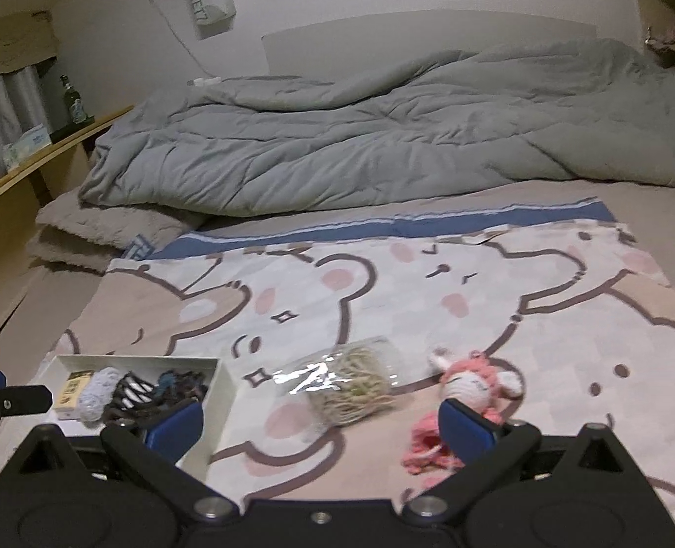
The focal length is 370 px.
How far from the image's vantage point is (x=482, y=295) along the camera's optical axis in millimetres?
432

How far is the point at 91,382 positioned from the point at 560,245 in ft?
2.20

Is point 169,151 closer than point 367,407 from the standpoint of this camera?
No

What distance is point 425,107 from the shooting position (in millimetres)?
825

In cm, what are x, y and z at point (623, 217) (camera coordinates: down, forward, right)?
(-11.8, 51.6, 52.1)

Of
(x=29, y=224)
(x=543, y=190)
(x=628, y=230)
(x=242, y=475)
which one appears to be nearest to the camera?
(x=242, y=475)

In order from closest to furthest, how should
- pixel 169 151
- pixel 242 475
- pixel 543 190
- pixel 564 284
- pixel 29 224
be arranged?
pixel 242 475 < pixel 564 284 < pixel 543 190 < pixel 169 151 < pixel 29 224

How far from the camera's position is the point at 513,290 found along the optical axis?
42.7cm

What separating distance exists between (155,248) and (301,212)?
31.6 cm

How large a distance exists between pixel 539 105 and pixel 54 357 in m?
1.07

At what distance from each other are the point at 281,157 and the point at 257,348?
0.47 m

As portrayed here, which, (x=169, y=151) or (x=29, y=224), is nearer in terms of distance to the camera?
(x=169, y=151)

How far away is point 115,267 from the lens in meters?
0.63

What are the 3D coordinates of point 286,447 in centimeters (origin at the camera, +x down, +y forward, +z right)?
(16.2, 31.3, -4.8)

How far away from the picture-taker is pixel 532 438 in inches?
2.92

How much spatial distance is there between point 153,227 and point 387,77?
731mm

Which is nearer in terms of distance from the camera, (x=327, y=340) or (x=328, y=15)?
(x=327, y=340)

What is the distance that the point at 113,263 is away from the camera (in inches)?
25.26

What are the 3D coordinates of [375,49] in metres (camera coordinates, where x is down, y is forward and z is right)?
(-0.711, 1.000, 0.125)

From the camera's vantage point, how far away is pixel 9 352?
1.756 feet

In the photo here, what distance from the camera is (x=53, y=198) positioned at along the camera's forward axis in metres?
1.02

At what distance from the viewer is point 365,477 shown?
277 millimetres

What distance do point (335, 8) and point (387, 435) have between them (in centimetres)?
119.1
